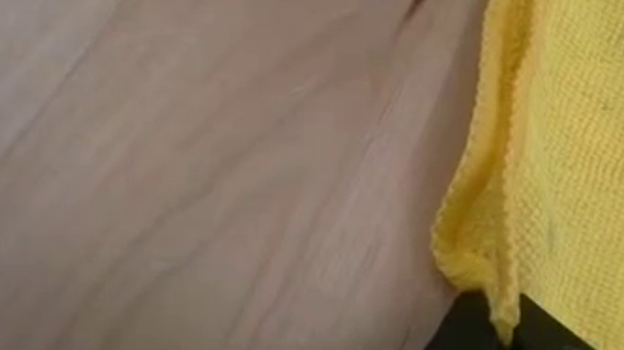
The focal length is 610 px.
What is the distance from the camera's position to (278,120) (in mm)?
106

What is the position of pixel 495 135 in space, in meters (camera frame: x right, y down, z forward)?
(0.035, -0.008, 0.114)

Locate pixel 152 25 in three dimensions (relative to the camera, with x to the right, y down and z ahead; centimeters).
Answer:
(-2.4, -2.4, 10.6)

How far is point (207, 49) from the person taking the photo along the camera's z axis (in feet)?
0.352

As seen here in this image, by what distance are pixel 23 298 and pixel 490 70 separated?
87 mm

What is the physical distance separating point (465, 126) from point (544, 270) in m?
0.032

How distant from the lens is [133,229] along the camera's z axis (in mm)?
97

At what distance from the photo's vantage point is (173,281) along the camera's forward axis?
0.316 feet

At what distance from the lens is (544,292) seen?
0.350 ft

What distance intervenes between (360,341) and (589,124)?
0.220 feet

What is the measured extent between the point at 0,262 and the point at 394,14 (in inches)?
3.03

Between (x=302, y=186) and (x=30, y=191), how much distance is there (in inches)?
1.54

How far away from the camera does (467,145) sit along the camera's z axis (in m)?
0.112

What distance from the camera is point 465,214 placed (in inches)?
4.27

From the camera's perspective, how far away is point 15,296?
0.295ft

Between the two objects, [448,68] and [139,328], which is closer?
[139,328]

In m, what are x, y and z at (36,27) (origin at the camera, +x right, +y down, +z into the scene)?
(-0.039, -0.021, 0.100)

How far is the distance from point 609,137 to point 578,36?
0.077 feet

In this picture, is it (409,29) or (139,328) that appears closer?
(139,328)

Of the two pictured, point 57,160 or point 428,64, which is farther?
point 428,64

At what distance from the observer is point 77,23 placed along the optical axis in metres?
0.102
